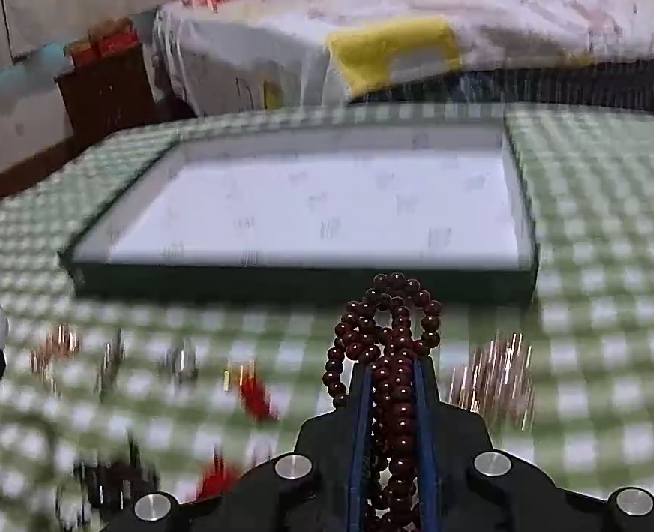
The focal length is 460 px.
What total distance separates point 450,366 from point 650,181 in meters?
0.271

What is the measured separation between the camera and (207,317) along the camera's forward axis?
28.7 cm

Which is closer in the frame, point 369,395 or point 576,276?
point 369,395

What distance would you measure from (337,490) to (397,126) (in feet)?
1.232

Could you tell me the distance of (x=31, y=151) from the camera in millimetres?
2201

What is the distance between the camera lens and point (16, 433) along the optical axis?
0.230 meters

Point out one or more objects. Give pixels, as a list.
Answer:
- dark red bead bracelet [388,338]

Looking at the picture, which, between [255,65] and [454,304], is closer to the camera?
[454,304]

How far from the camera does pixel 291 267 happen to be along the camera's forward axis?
0.256 meters

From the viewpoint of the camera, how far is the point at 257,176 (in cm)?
42.8

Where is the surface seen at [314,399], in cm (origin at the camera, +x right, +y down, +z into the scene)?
(-0.7, 6.7, 22.5)

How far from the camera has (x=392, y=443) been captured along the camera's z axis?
0.105 metres

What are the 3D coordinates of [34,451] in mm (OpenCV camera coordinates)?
(-180, 108, 219)

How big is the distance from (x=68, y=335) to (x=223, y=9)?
5.084ft

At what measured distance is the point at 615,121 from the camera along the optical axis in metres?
0.463

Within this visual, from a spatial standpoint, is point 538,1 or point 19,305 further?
point 538,1

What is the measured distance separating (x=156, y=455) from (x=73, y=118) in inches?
88.81

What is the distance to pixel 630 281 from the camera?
242mm
